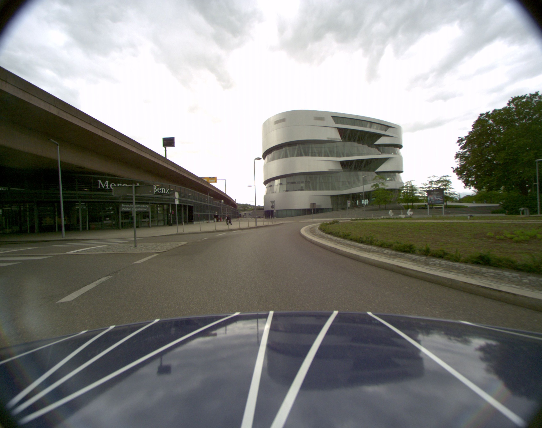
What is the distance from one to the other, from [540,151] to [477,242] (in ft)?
158

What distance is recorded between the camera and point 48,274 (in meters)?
6.04

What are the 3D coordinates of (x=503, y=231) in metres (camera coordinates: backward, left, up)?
(-8.15, -9.89, -0.64)

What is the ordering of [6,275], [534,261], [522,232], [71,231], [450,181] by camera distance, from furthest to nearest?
[450,181] > [71,231] > [522,232] > [6,275] > [534,261]

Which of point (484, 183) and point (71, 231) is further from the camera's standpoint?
point (484, 183)

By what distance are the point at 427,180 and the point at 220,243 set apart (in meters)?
83.1

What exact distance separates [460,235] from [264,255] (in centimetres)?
842

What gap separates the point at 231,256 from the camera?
7.55 m

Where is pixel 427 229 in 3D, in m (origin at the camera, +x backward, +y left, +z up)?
(-10.33, -8.42, -0.71)

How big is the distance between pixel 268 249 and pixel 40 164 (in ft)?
92.1

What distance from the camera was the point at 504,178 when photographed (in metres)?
39.6

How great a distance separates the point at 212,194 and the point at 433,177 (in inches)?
3144

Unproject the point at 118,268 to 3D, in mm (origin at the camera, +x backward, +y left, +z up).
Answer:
(-6521, 5253, -1792)

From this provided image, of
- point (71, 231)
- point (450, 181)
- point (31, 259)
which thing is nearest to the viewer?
point (31, 259)

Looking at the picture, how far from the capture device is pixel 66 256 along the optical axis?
8677 millimetres

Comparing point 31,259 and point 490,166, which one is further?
point 490,166

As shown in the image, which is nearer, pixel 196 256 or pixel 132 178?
pixel 196 256

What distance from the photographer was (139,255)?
343 inches

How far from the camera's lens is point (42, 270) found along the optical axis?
255 inches

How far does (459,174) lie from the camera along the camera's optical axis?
44.4 meters

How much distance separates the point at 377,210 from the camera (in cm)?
6590

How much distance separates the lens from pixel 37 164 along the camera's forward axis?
2011 centimetres

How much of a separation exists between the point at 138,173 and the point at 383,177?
233 ft
